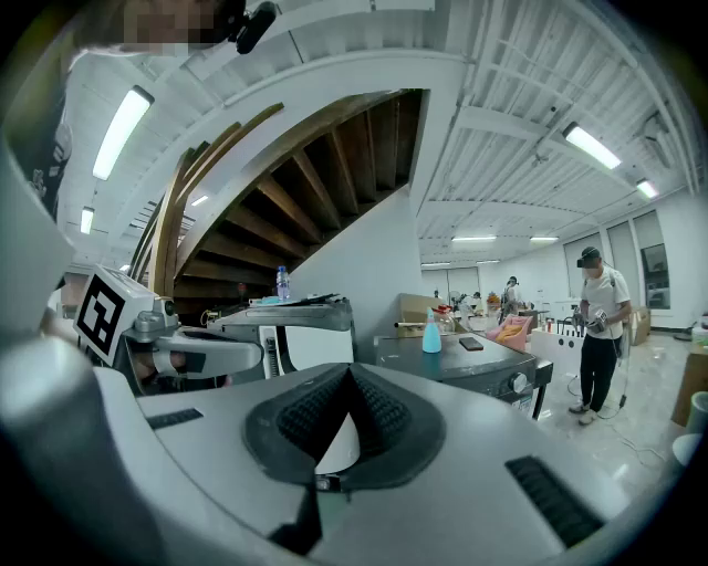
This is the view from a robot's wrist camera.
- Which one is more in the foreground, the surface at column 368, row 220 or the surface at column 364, row 190?
- The surface at column 364, row 190
- Between the surface at column 358, row 331 and the surface at column 375, row 341, what's closest to the camera?
- The surface at column 375, row 341
- How far does the camera sit from the surface at column 404, row 155?
- Roughly 1.52m
- depth of the surface at column 355, row 215
- Roughly 1.97m
- Compute the depth of the surface at column 325, row 202 in camera coordinates.
- Roughly 1.44m
